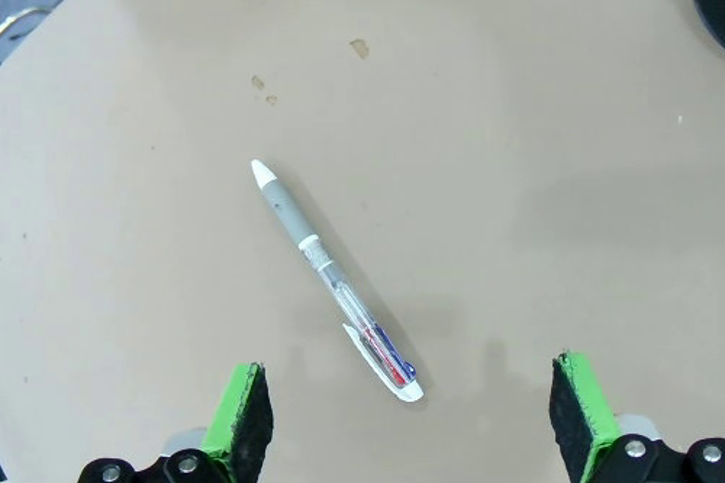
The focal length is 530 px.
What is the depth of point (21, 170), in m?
0.289
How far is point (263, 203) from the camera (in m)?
0.261
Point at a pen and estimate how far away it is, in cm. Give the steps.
Pixel: (398, 373)
Edge pixels: (252, 171), (414, 399)
Size in the image = sqrt((414 - 252)^2 + (399 - 171)^2) = 280 px
Real size: about 13.6 cm
Depth = focal length * real size / size in the image = 530 * 13.6 / 280 = 25.7 cm
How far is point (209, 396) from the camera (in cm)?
25.4
